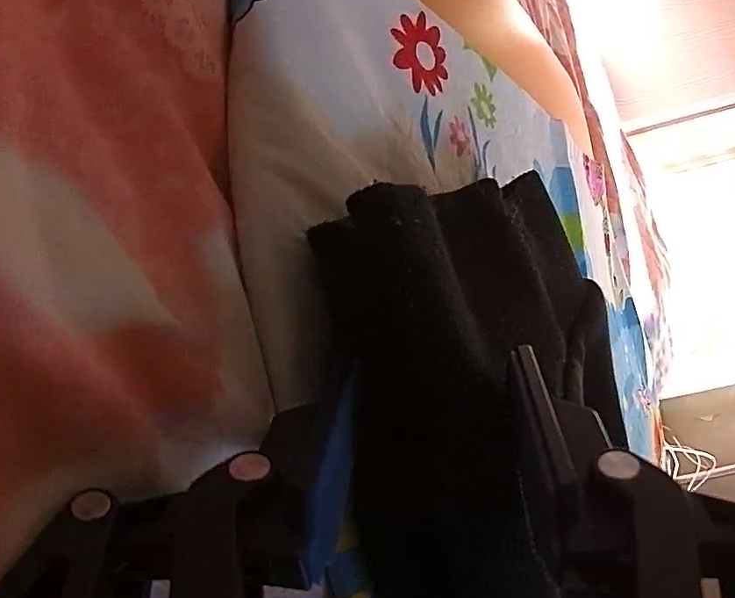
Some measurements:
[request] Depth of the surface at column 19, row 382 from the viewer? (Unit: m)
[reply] 0.072 m
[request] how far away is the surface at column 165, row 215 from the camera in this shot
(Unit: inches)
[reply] 4.2 in
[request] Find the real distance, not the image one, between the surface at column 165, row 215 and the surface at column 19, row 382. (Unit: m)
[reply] 0.049 m
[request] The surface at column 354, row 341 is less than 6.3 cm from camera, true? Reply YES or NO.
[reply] NO
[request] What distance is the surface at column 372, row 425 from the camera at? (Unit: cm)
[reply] 12.3 cm
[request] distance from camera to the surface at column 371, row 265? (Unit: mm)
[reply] 120 mm
